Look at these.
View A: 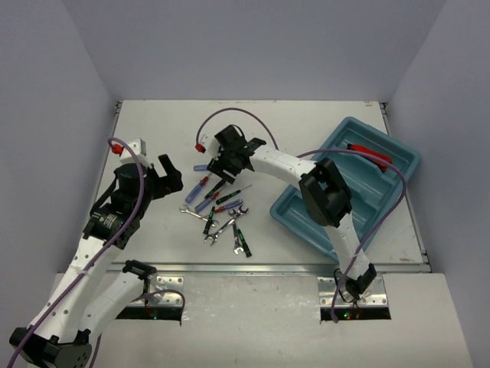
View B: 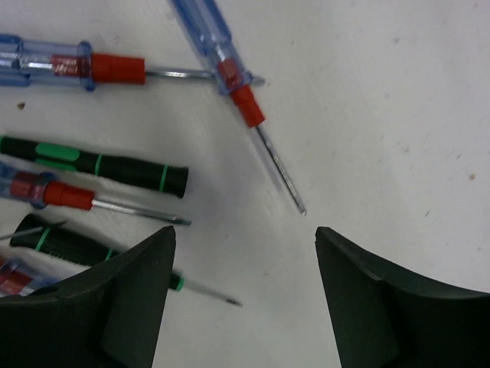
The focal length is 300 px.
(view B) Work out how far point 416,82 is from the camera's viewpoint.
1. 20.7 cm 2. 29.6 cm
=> 1.
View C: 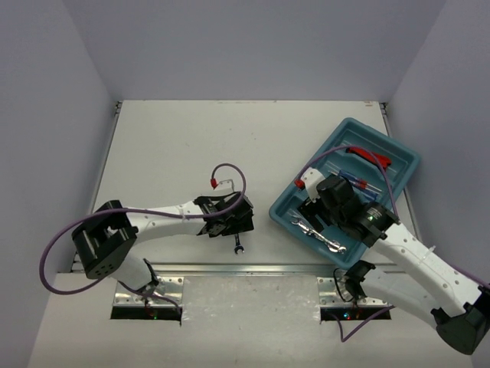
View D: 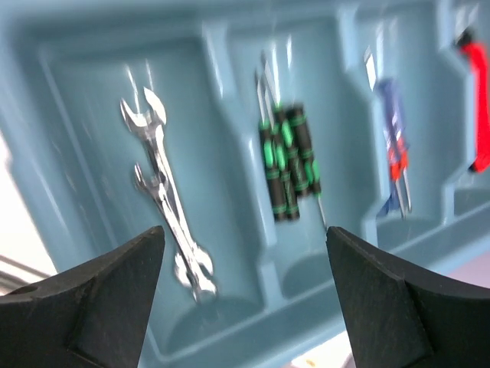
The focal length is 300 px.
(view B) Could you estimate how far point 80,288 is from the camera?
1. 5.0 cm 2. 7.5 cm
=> 2.
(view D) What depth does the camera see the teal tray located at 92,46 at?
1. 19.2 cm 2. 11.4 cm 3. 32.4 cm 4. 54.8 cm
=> 1.
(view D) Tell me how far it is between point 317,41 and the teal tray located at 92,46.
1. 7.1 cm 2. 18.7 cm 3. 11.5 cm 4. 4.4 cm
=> 2.
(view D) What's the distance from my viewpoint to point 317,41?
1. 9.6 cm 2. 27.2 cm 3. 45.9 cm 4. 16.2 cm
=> 2.
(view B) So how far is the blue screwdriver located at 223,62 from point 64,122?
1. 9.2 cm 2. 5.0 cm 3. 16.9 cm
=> 1.
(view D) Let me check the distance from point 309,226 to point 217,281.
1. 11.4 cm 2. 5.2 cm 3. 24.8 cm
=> 1.
